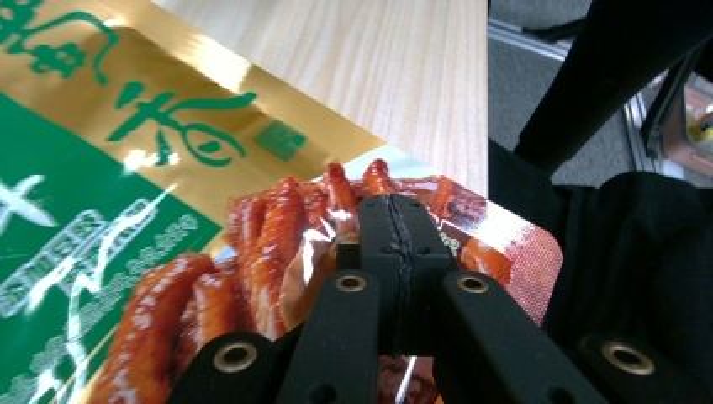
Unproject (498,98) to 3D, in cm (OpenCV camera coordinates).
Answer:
(41.5, -30.4, 106.5)

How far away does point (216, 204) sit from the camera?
0.335 feet

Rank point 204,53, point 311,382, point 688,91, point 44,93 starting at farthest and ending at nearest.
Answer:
1. point 688,91
2. point 204,53
3. point 44,93
4. point 311,382

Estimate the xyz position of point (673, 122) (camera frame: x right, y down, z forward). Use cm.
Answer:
(87.9, -22.3, 100.5)

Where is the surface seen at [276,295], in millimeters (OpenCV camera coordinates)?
(-21, 24, 95)

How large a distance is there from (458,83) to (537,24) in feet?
4.350

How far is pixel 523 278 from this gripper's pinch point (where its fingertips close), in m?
0.047

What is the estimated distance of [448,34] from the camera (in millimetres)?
171

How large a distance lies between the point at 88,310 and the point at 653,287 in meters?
0.217

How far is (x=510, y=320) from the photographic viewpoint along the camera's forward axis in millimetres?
60

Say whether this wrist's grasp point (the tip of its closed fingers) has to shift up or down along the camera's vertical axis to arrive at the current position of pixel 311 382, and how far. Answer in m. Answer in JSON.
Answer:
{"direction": "down", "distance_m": 0.016}

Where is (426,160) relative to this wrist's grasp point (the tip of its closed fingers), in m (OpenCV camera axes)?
(0.017, -0.023, 0.026)

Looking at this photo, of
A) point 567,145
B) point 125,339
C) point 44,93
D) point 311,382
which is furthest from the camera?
point 567,145

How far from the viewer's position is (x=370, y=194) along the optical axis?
0.390 ft

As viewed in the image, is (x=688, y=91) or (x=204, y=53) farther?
(x=688, y=91)

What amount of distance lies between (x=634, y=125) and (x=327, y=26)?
125.9 cm

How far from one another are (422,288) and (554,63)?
1365 millimetres

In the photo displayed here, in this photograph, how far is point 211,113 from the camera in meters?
0.119

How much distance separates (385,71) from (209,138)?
0.079 metres

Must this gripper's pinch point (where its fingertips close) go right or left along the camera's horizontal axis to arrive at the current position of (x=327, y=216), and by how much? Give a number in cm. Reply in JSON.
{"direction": "left", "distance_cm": 1.8}

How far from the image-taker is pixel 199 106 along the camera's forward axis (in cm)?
11.9

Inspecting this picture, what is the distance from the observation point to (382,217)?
9.0 centimetres

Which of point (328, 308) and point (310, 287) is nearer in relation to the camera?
point (328, 308)

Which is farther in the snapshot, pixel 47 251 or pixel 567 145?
pixel 567 145

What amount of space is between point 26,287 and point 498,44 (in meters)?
1.313

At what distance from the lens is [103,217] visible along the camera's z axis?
0.094 metres

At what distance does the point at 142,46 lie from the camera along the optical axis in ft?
0.415
